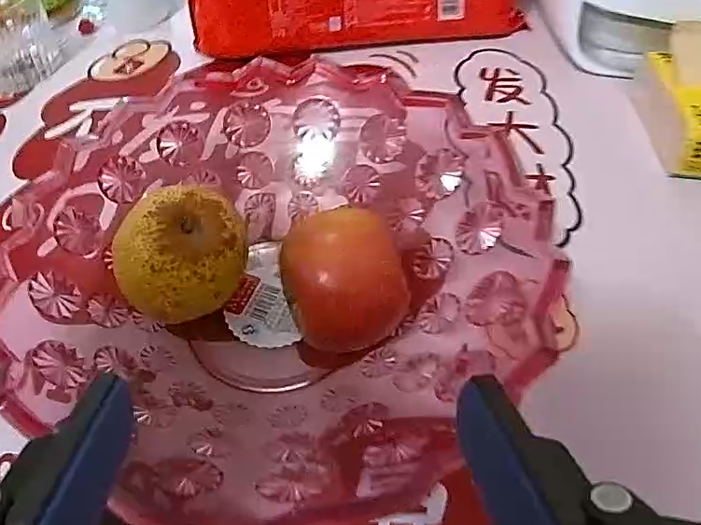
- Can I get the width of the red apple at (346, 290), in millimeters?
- 53 mm
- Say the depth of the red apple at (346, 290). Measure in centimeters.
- 24.5 cm
